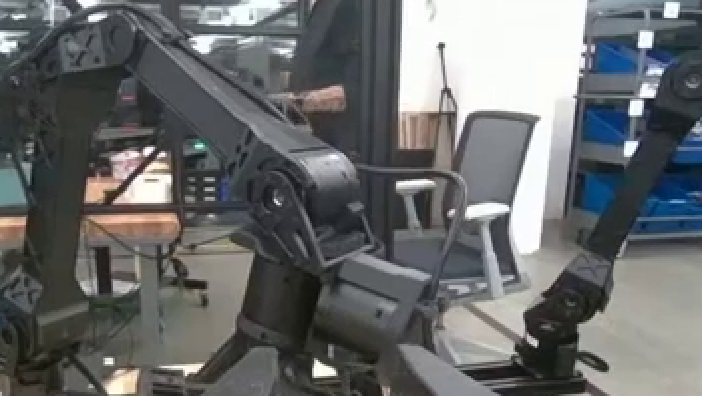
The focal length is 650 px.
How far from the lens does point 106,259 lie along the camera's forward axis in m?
3.229

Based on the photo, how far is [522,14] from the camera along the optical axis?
4172 mm

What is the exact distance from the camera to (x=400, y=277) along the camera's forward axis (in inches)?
16.71

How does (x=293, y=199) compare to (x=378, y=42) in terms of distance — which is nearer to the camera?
(x=293, y=199)

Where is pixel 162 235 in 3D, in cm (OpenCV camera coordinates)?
(-58.1, 11.6, 192.3)

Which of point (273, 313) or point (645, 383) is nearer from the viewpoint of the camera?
point (273, 313)

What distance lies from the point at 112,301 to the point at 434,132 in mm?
2202

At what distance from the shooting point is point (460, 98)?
162.46 inches

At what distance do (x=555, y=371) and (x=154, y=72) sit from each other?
1.976 ft

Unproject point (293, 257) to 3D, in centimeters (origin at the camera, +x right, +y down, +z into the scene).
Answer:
(-4.0, 4.1, 43.1)

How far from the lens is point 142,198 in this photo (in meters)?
2.066

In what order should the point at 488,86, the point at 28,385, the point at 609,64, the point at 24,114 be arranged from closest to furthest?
the point at 24,114 → the point at 28,385 → the point at 488,86 → the point at 609,64

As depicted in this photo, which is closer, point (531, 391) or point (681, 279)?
point (531, 391)

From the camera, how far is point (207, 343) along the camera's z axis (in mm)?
2845

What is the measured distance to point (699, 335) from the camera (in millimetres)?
3513

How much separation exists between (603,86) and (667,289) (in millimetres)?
1481

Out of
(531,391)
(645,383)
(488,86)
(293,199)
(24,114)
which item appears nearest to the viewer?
(293,199)

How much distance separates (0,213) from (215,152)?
1625 millimetres

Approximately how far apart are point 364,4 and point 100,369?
523 millimetres

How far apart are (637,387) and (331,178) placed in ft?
9.305

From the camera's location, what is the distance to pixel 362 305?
0.423 m

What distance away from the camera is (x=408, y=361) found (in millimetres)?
97

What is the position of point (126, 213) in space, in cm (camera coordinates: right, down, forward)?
(-70.1, 4.9, 194.8)
